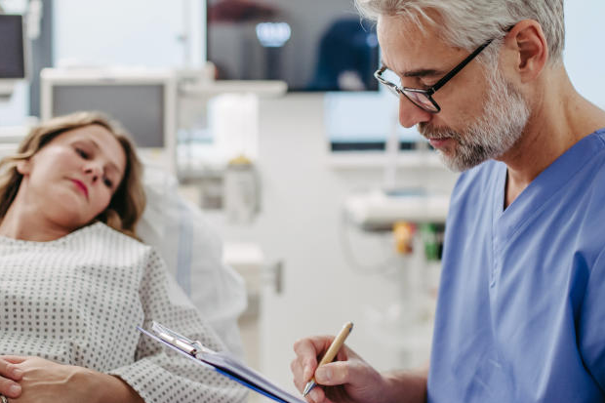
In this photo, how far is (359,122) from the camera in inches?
143

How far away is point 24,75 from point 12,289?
1.06 m

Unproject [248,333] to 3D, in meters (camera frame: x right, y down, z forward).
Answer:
(-0.15, 0.37, 2.23)

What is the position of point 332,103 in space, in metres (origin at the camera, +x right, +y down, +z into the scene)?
(0.13, -0.42, 3.45)

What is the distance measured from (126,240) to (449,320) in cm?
71

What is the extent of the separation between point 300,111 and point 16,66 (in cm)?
129

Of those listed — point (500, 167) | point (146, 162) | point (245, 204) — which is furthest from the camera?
point (245, 204)

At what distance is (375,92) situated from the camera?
126 inches

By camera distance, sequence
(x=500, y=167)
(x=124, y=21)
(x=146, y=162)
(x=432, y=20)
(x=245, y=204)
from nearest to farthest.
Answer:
(x=432, y=20) < (x=500, y=167) < (x=146, y=162) < (x=245, y=204) < (x=124, y=21)

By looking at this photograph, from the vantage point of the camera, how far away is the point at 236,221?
9.74 ft

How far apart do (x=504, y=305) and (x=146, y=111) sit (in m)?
1.57

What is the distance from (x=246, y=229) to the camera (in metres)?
3.31

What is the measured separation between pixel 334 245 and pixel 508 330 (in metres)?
2.26

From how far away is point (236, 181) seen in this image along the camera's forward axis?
9.59ft

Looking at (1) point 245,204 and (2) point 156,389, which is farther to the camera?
(1) point 245,204

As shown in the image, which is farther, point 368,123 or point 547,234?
point 368,123

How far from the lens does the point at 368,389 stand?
4.06ft

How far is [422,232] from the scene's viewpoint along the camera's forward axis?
288 centimetres

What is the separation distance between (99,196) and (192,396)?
55 centimetres

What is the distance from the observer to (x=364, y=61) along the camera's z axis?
315cm

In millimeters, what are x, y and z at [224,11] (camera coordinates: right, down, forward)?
(-292, -719, 3030)

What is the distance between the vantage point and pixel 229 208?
2.94 metres

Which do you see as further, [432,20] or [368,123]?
[368,123]
